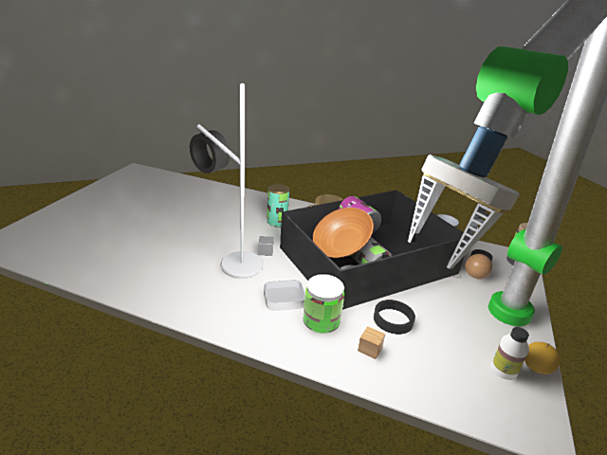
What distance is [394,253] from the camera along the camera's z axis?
1262 millimetres

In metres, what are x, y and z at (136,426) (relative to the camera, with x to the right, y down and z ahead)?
(-0.692, 0.821, 1.742)

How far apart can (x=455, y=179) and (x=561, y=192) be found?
0.371 meters

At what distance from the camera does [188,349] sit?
2.121 meters

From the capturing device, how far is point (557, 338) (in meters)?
2.406

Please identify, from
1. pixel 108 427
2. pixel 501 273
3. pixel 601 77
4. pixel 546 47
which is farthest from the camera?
pixel 108 427

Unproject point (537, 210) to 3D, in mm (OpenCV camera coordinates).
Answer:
(478, -34, 910)

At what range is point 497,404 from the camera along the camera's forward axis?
2.754ft

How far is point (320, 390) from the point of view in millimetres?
859

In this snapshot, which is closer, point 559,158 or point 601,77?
point 601,77

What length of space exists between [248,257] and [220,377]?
1052 mm

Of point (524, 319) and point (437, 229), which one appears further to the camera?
point (437, 229)

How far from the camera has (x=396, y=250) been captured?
127.7 cm

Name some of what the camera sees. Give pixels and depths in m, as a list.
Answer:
- block [371, 342]: 0.896 m
- bottle [511, 354]: 0.863 m
- tray [284, 295]: 1.063 m

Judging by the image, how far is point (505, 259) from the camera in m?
1.286

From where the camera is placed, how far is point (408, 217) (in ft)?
4.372

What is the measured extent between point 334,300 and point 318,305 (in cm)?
3.6

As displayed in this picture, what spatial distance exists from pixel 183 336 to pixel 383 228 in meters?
0.724
